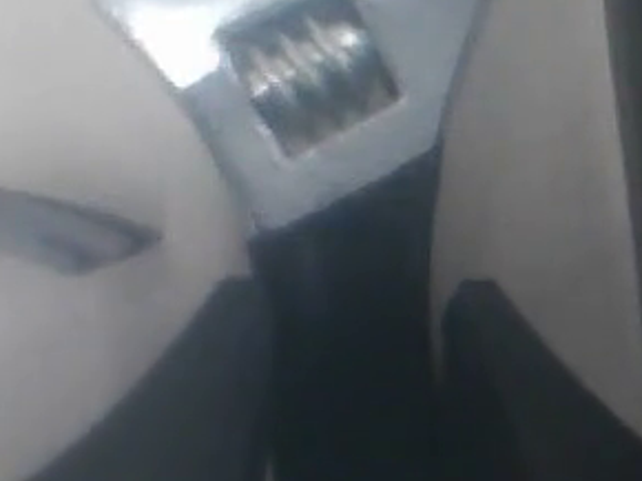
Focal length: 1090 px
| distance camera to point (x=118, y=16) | 5 inches |
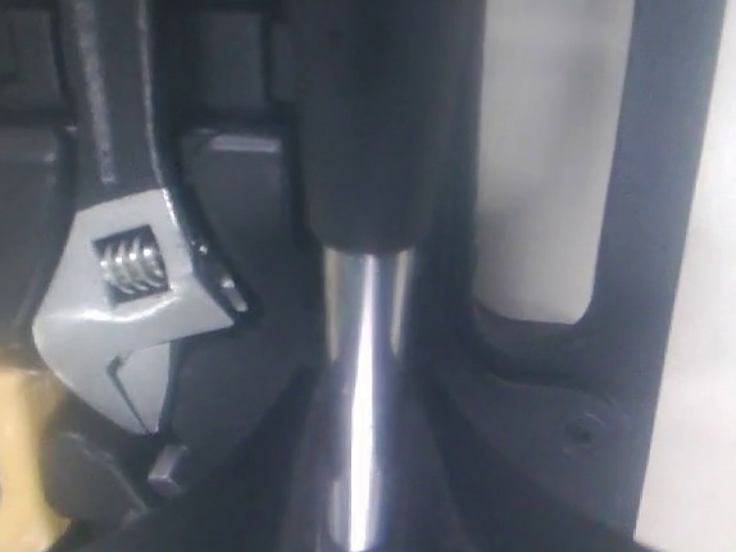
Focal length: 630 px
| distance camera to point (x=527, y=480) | 3 inches |
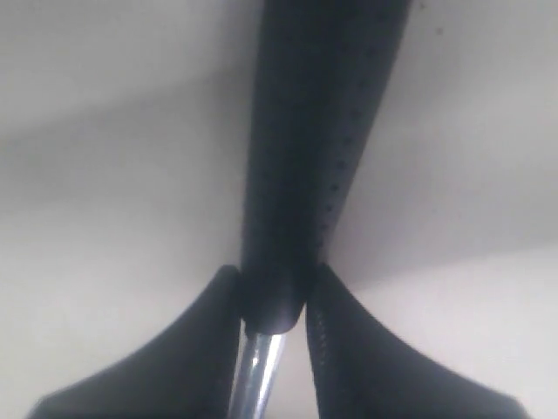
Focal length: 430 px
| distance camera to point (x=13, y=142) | 4 inches |
